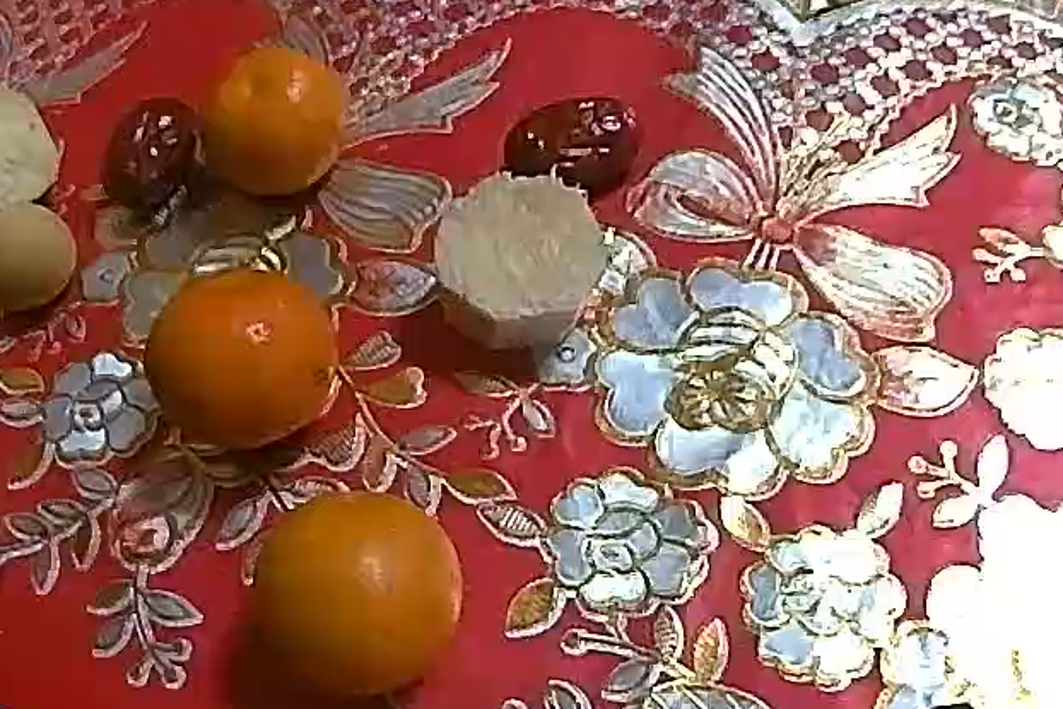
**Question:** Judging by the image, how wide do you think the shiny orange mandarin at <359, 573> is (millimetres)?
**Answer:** 33 millimetres

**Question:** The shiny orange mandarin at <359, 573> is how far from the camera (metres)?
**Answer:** 0.157 metres

